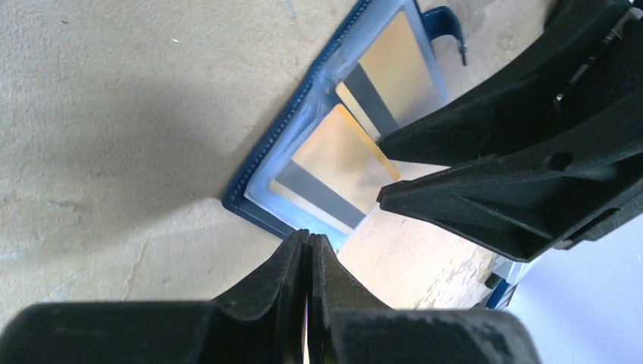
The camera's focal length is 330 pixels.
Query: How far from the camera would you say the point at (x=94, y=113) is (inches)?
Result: 4.4
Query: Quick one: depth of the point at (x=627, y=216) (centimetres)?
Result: 13.8
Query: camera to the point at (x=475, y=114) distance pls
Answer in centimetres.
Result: 17.0
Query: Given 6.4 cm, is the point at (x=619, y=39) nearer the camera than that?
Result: no
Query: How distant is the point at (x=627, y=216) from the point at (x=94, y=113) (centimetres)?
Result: 21.4
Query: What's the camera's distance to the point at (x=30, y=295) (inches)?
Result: 4.7
